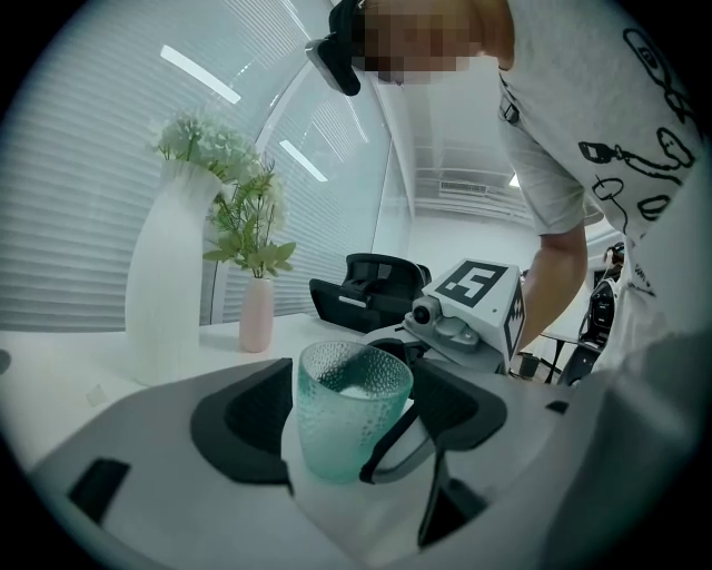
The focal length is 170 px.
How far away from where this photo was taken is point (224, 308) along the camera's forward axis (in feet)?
1.220

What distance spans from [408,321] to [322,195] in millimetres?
713

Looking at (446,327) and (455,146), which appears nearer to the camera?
(446,327)

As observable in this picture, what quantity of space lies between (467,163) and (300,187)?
3.374 meters

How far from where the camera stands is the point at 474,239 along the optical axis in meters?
2.908

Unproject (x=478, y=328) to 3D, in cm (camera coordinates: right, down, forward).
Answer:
(9.2, 3.5, 10.5)

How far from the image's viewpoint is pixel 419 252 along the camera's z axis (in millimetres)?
3185

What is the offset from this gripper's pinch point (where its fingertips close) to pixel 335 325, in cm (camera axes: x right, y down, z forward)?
(-7.0, 8.7, 41.4)

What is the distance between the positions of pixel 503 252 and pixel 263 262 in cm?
401.7

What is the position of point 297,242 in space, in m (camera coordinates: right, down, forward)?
(-0.219, -0.153, 0.614)

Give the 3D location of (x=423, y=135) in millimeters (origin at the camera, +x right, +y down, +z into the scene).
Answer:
(1120, -2398, 2098)

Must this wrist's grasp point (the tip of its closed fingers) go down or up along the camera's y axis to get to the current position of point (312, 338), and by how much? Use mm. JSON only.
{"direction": "down", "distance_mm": 80}

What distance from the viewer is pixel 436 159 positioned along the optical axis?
8.171 feet

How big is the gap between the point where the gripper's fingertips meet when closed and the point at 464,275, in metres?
0.115

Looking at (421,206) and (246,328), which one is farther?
(421,206)

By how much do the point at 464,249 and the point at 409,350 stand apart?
3.575 metres

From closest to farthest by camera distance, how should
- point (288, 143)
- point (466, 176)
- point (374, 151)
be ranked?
1. point (288, 143)
2. point (374, 151)
3. point (466, 176)

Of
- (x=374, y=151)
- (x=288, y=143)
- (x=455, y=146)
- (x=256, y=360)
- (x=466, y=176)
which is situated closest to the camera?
(x=256, y=360)

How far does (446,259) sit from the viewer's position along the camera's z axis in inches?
118.94

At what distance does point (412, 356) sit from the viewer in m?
0.154

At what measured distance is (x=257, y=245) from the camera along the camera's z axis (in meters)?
0.257

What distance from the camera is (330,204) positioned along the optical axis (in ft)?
2.523

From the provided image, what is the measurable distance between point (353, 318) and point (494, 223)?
3983 mm

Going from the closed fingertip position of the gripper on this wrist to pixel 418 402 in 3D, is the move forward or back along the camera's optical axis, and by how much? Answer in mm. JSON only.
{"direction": "back", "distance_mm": 36}

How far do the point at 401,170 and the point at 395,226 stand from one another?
2.722 ft

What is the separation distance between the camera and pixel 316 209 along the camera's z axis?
68.3cm

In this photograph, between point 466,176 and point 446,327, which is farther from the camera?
point 466,176
